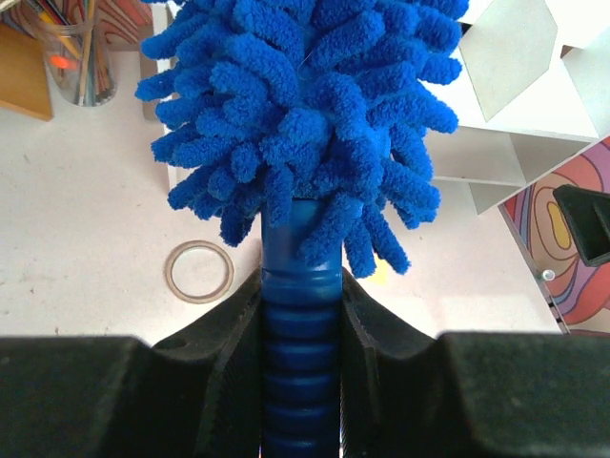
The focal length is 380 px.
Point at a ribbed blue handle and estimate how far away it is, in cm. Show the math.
Position in the image: (301, 295)
Edge pixels: (264, 329), (338, 329)
Size in the image = 338 - 264 = 74 px
Real size ≈ 2.1 cm
Distance = focal length · real size / size in the image = 380 · 2.1 / 74 = 10.8 cm
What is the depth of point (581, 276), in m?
0.692
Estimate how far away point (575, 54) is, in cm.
54.8
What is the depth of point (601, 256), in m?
0.294
